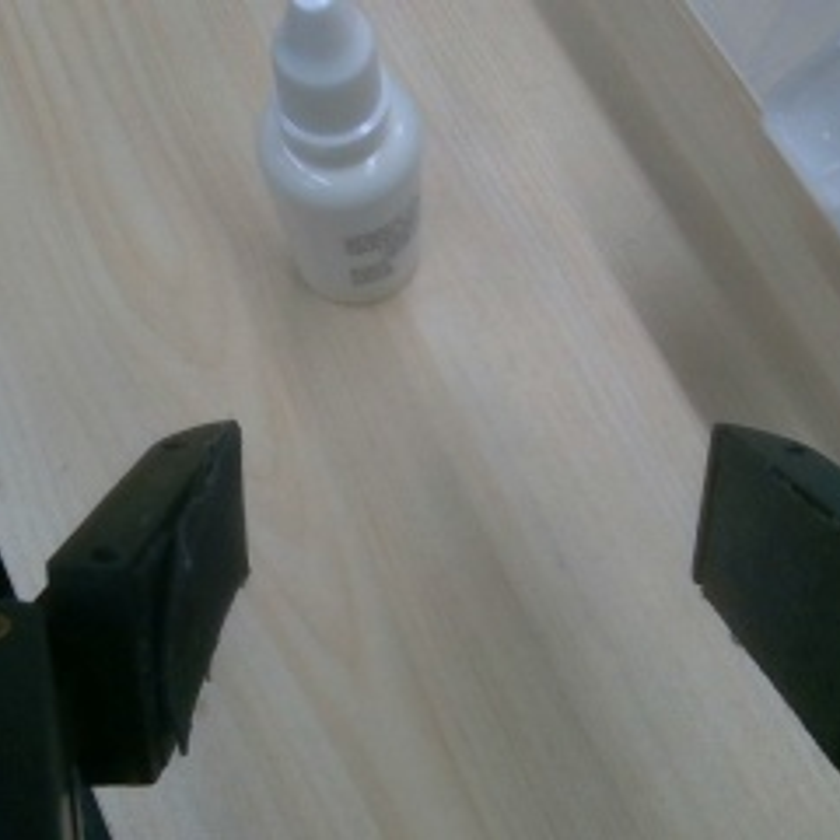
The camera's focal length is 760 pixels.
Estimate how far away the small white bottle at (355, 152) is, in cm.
13.5
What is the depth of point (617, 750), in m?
0.161
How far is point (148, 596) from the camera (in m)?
0.069
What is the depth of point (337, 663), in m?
0.164
